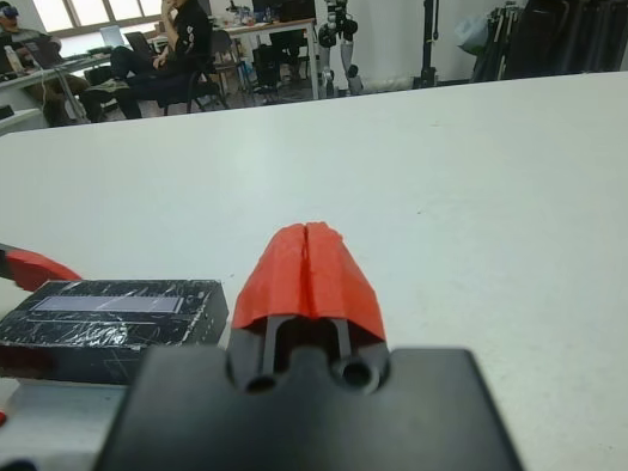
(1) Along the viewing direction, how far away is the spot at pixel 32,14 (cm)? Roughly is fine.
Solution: About 312 cm.
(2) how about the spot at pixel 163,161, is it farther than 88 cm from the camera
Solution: No.
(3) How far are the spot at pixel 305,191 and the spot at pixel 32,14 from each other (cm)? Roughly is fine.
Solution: About 414 cm.
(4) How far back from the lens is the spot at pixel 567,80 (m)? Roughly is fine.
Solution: About 0.55 m.
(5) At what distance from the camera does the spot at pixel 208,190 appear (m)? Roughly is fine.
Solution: About 0.37 m.
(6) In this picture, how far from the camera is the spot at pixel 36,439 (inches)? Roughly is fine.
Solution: About 6 in.
